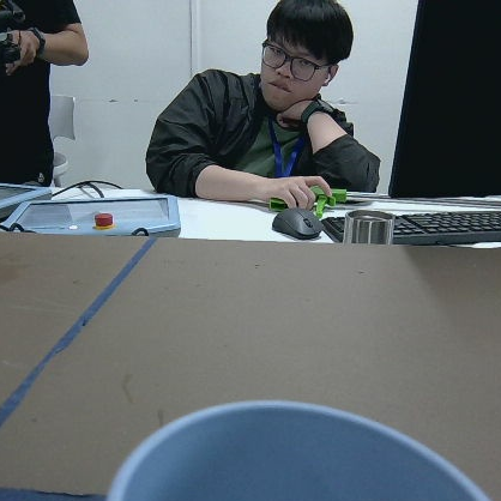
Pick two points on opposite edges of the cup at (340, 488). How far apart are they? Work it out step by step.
Physical size ~ 8.3 cm
Edge pixels: (110, 488), (478, 488)
Size in pixels = 478 - 110 = 368 px
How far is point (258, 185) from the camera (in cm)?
115.3
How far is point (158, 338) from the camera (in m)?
0.407
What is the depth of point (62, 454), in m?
0.287
